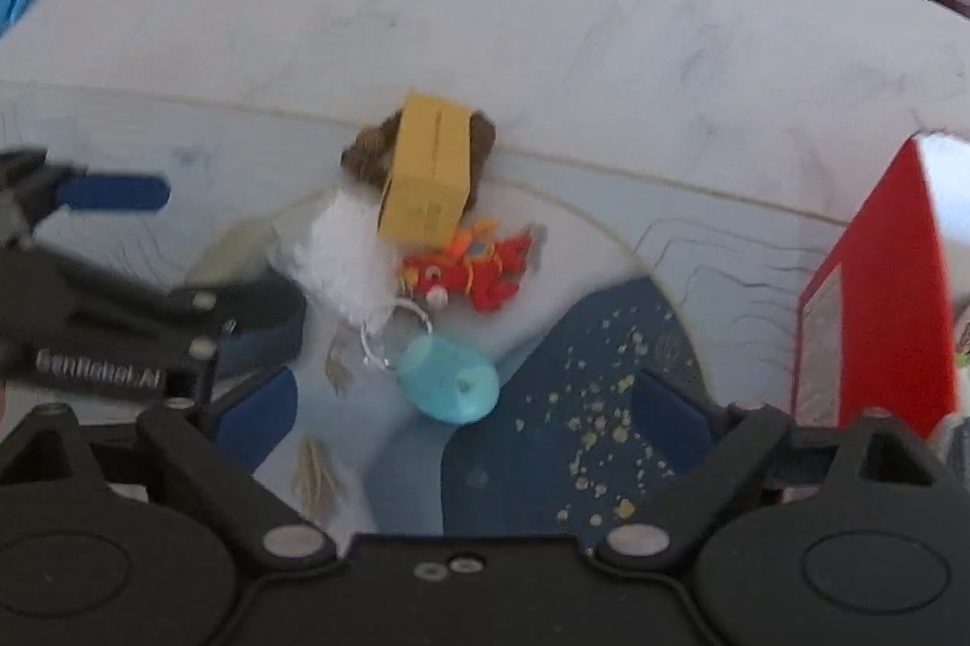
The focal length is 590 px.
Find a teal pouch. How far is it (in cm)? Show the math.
Location: (450, 379)
Opposite edges: (413, 337), (482, 417)
Size in the image = sqrt((482 - 413)^2 + (417 - 337)^2) = 106 px
True size: about 4.0 cm
Distance = focal length * true size / size in the image = 590 * 4.0 / 106 = 22.3 cm
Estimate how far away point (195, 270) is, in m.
0.24
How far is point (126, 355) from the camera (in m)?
0.13
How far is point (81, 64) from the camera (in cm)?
38.5
